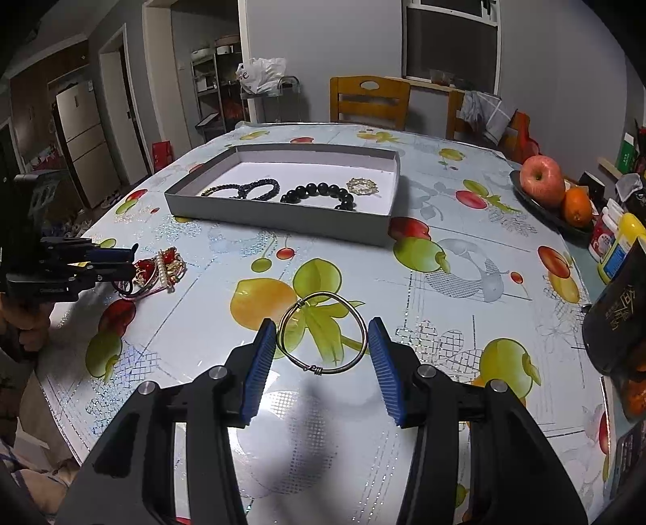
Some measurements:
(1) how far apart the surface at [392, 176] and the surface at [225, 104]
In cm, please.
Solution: ~253cm
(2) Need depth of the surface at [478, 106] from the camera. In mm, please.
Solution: ~775mm
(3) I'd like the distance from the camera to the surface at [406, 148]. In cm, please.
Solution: ~47cm
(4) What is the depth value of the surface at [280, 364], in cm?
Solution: ~16cm
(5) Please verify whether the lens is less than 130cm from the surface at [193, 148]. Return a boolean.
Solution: false
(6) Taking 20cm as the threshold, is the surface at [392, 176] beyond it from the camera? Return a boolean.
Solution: true
